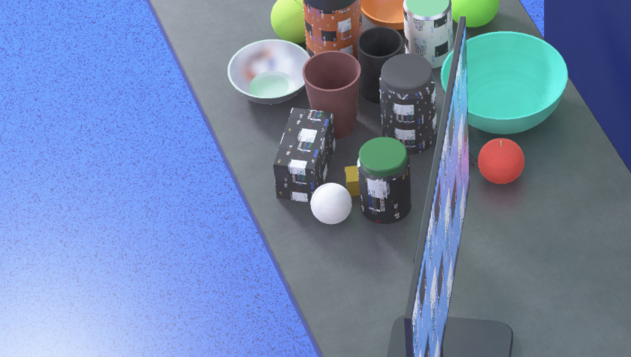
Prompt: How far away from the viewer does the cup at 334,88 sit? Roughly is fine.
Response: 3.8 m

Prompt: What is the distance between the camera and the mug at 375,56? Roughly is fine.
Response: 3.8 m

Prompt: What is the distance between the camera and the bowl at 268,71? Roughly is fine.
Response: 3.9 m

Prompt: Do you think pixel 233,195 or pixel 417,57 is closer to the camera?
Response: pixel 417,57

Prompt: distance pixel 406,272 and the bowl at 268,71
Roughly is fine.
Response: 0.5 m

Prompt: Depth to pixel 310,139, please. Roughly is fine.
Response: 3.7 m

